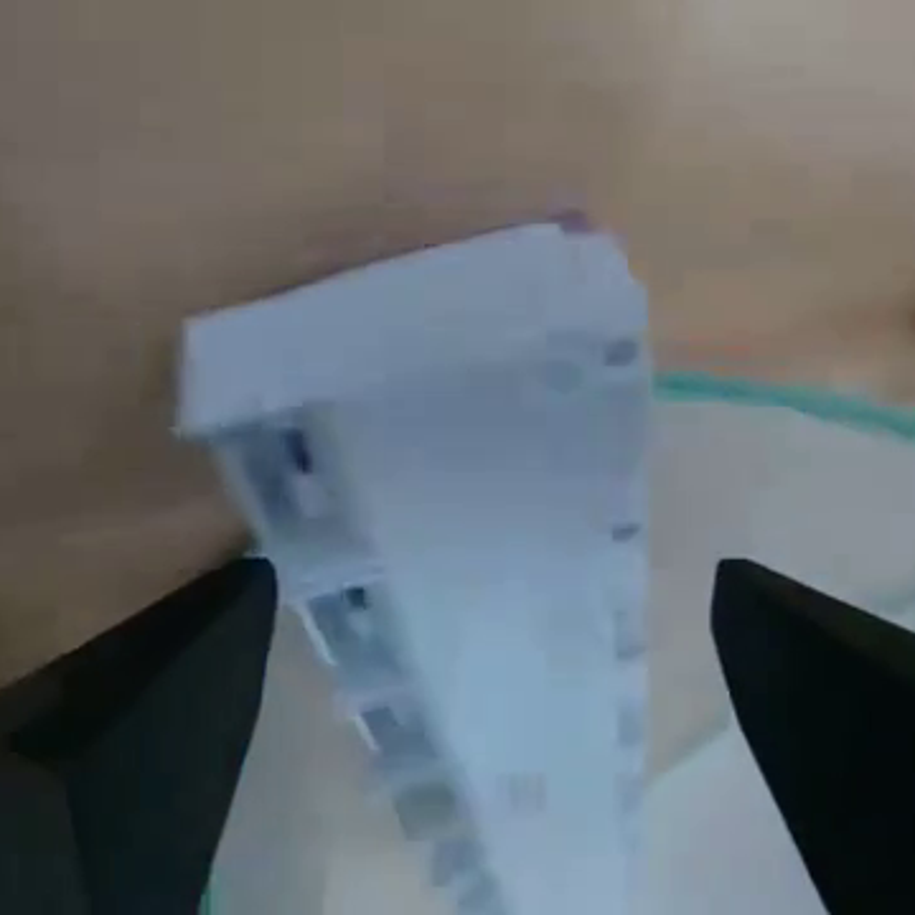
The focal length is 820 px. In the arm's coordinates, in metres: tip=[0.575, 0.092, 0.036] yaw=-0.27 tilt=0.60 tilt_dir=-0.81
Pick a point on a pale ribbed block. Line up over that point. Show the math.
Pale ribbed block: at (451, 484)
Spot straight below the gripper: (367, 453)
Error right in the picture ≈ 0.000 m
Error up in the picture ≈ 0.012 m, after correcting for the viewing angle (in raw pixels, the point is below the landing spot)
Picture right, in the arm's axes = (cos(yaw), sin(yaw)) = (cos(-0.27), sin(-0.27)) = (0.964, -0.267)
Picture up, in the arm's axes = (-sin(yaw), cos(yaw)) = (0.267, 0.964)
Move = error right · picture right + error up · picture up = 0.000 · (0.964, -0.267) + 0.012 · (0.267, 0.964) = (0.003, 0.012) m
Target = tip + move = (0.575, 0.092) + (0.003, 0.012) = (0.578, 0.104) m
Distance to move = √(0.003² + 0.012²) = 0.012 m
Lined up before the move (within 0.02 m)? 0.012 < 0.02, so yes
